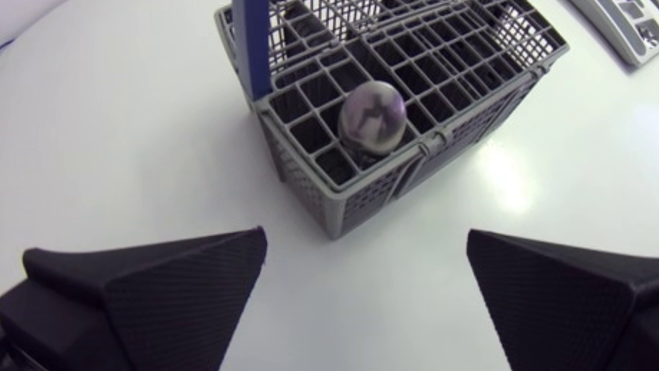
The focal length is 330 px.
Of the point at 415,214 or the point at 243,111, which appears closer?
the point at 415,214

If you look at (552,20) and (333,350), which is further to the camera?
(552,20)

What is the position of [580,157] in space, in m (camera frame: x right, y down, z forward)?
(0.274, -0.025, 0.279)

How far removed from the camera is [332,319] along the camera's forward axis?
0.23 metres

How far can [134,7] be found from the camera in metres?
0.35

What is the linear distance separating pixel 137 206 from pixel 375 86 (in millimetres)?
241

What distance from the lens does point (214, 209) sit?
0.26m

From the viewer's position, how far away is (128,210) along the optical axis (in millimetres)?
256

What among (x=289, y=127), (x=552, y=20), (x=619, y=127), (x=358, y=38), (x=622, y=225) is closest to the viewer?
(x=289, y=127)

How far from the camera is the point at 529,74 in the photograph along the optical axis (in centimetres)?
16.8

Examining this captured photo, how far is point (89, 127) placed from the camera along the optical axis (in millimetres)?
284

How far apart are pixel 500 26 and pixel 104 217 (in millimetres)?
365

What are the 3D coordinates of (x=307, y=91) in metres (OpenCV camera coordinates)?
(-0.012, -0.048, 0.164)

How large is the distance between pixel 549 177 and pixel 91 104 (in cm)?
50.4

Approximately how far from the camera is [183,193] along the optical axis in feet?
0.86

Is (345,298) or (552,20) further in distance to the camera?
(552,20)

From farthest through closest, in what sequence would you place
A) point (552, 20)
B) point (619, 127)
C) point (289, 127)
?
point (552, 20) > point (619, 127) > point (289, 127)

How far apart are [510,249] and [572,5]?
585mm

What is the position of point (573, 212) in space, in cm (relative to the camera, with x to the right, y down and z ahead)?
(24.0, 3.3, 25.8)

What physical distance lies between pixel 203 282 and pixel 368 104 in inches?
3.56

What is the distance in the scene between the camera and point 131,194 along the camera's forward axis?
0.26 meters

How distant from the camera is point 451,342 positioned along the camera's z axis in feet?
0.73

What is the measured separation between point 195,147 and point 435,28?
222mm
